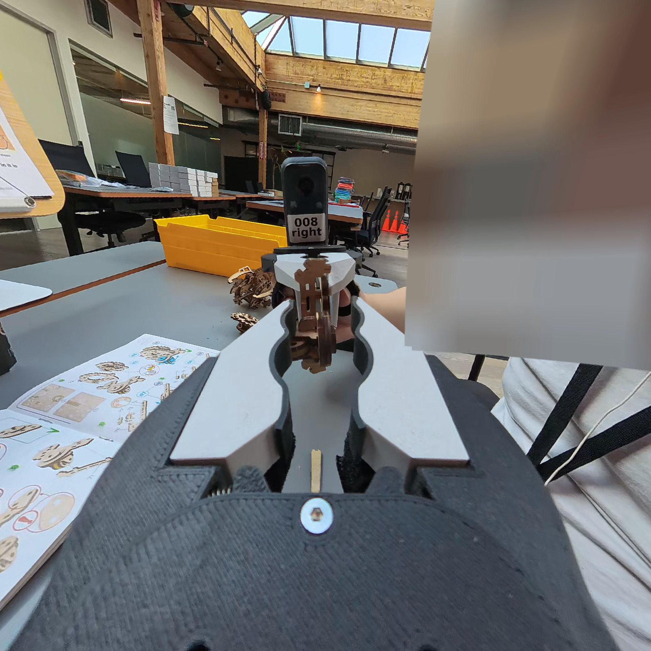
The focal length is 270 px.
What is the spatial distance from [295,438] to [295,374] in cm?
9.9

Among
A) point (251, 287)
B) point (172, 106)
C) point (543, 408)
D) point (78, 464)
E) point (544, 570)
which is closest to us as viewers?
point (544, 570)

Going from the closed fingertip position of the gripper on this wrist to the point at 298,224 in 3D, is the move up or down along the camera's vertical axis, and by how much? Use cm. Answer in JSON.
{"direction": "up", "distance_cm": 9.1}

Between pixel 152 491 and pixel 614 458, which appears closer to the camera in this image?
pixel 152 491

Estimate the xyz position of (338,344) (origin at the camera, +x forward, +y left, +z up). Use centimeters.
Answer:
(39.9, -1.9, -2.8)

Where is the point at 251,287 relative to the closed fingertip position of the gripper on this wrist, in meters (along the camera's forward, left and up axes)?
(0.341, 0.134, 0.055)

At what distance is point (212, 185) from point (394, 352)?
3931mm

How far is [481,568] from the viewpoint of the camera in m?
0.044

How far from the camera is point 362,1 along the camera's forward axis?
3213 millimetres

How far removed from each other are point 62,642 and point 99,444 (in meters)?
0.229

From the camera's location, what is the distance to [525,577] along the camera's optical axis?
4.3cm

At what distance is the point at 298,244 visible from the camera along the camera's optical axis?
11.80 inches

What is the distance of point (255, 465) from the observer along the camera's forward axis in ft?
0.226

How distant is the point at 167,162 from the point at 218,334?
493.2 centimetres

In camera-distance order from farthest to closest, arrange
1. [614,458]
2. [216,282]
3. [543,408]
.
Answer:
[216,282], [543,408], [614,458]

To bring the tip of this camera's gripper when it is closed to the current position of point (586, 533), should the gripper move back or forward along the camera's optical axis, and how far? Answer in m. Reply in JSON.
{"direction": "forward", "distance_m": 0.076}

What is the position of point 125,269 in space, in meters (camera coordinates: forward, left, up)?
(0.587, 0.430, 0.121)

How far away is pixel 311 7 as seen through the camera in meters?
3.242

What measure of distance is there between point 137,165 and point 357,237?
9.612 feet

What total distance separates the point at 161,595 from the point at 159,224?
2.307 ft

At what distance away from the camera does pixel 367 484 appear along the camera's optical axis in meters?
0.214

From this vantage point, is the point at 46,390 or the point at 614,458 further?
the point at 46,390

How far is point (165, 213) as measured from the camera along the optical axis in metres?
2.841

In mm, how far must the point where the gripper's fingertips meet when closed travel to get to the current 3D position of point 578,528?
299

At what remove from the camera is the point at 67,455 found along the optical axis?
0.644 feet

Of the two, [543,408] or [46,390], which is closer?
[46,390]

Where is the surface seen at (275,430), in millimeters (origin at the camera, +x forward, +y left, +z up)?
(70, 13, -27)
